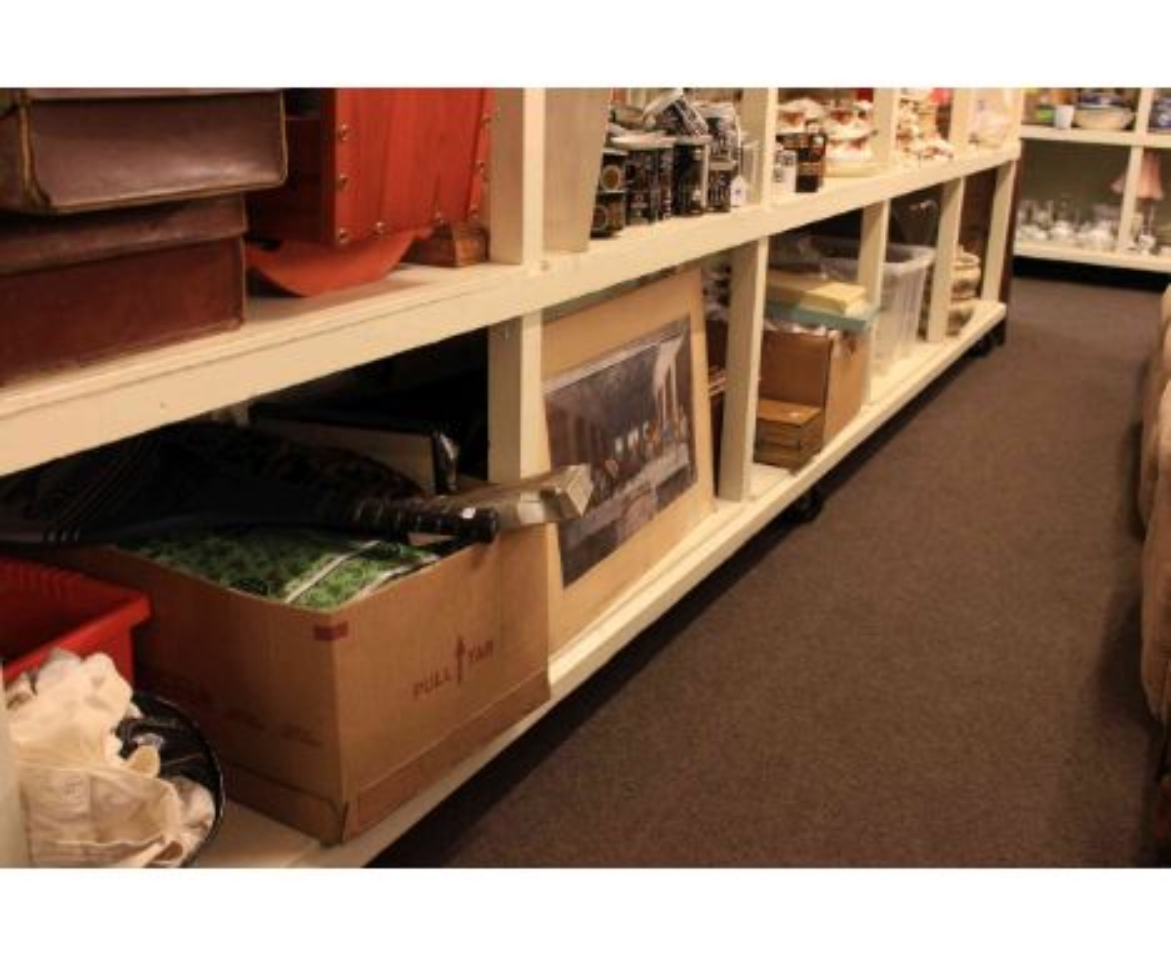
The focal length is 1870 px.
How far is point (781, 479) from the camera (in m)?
3.659
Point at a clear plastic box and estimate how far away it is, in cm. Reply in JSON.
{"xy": [894, 291], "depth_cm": 454.9}
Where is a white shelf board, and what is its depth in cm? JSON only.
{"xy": [621, 619], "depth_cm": 303.6}
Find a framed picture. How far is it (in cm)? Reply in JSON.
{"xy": [629, 441], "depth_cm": 309.6}
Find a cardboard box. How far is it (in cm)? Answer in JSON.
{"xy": [349, 676], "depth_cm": 233.2}
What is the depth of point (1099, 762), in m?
2.931
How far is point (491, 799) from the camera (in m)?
2.811
